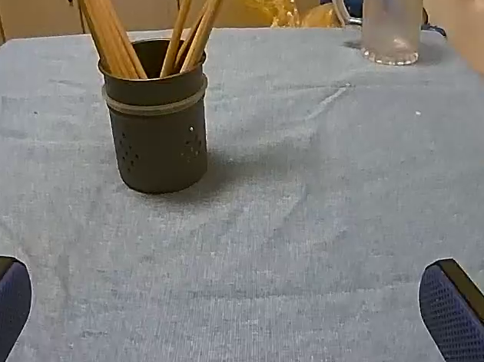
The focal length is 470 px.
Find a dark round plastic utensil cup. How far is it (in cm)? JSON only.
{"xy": [154, 116], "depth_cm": 33.1}
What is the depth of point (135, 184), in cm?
36.7
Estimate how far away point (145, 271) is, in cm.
29.6
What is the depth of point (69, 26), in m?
1.655
